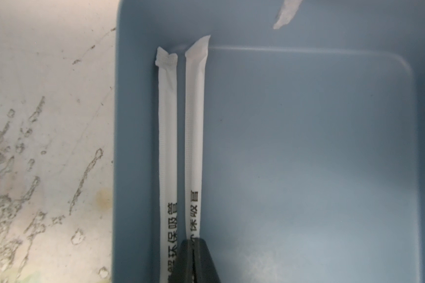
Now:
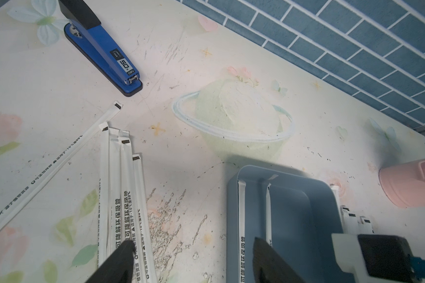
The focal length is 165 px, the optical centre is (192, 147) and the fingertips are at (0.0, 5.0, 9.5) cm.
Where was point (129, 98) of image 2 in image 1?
out of view
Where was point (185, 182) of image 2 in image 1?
[41, 81]
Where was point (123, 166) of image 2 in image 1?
out of view
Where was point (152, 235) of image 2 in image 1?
out of view
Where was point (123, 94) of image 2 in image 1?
out of view
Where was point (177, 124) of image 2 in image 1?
out of view
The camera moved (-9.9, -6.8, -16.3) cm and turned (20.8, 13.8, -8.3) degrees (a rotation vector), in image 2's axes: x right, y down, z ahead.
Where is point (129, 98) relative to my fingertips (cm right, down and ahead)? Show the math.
Same point in image 1: out of view, so can't triangulate
Depth by eye ≈ 27.0 cm
Right of the camera ≈ -10.4 cm
Down from the camera ≈ -7.5 cm
Offset = (right, down, depth) - fingertips = (-10.4, -7.5, 27.0) - (0.0, 5.0, 9.5) = (-10.4, -12.5, 17.5) cm
Between the fingers? no
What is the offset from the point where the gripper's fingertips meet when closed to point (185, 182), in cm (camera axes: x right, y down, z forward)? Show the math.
Same point in image 1: (41, 81)
Lens distortion: small
Without the rotation = (41, 81) rotated by (-20.8, -13.8, 8.3) degrees = (-18, 108)
Parallax in x = -18 - 185 = -203 px
Pixels from centre = -18 - 192 = -210 px
Depth = (focal length * move right - pixels from centre * move ahead) / parallax = (165 * (-9.9) - (-210) * (-16.3)) / (-203) = (-1633.5 - 3423) / (-203) = -5056.5 / (-203) = 24.9 cm
Right of the camera ≈ -1.2 cm
Down from the camera ≈ 5.0 cm
Offset = (right, down, depth) - fingertips = (-1.2, 5.0, 24.9) - (0.0, 5.0, 9.5) = (-1.2, 0.0, 15.4) cm
Between the fingers? no
